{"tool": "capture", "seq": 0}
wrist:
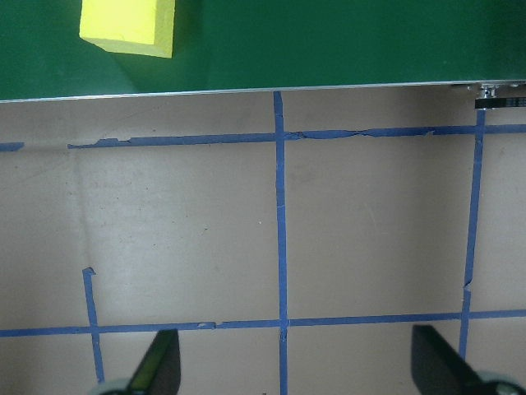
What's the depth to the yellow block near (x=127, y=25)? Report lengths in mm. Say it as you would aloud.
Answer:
three hundred twenty-five millimetres
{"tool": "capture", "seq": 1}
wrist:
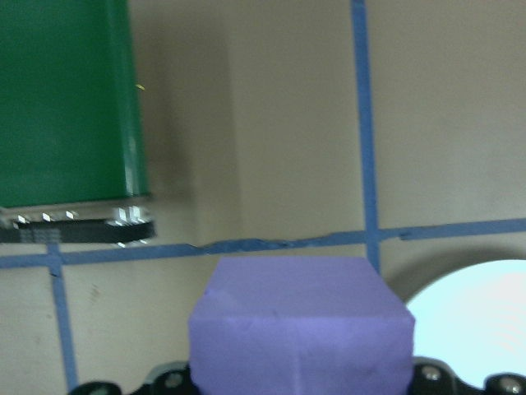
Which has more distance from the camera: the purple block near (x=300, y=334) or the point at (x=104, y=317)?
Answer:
the point at (x=104, y=317)
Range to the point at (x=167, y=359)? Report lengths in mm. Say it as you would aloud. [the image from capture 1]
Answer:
three hundred thirty-one millimetres
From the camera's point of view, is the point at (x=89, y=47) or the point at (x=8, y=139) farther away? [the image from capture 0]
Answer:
the point at (x=8, y=139)
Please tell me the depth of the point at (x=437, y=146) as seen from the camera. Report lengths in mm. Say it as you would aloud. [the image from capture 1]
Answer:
three hundred millimetres
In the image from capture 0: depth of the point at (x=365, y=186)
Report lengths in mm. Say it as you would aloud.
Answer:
four hundred eighty-nine millimetres
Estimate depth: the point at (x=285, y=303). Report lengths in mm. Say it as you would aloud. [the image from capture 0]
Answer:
five hundred twenty millimetres
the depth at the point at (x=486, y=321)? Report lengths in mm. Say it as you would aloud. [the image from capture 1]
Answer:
three hundred five millimetres
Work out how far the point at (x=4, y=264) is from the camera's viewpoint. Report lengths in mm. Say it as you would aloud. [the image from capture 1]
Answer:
three hundred twenty-three millimetres
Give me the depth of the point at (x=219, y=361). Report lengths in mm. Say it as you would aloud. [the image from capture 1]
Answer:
one hundred eleven millimetres
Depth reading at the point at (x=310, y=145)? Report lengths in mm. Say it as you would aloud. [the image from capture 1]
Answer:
three hundred millimetres
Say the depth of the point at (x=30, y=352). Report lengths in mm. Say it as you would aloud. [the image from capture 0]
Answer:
five hundred thirty-one millimetres
